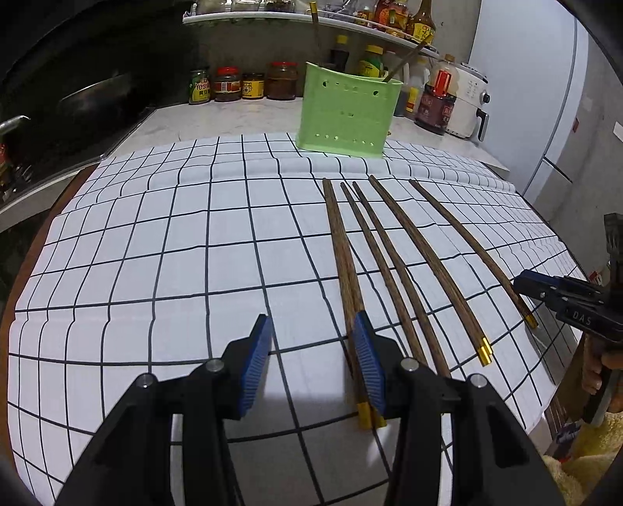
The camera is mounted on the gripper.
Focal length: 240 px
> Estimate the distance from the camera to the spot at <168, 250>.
0.17 m
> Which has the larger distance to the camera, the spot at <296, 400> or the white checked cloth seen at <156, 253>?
the white checked cloth seen at <156, 253>
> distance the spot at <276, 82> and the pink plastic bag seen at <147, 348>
The camera can't see the pink plastic bag from here.
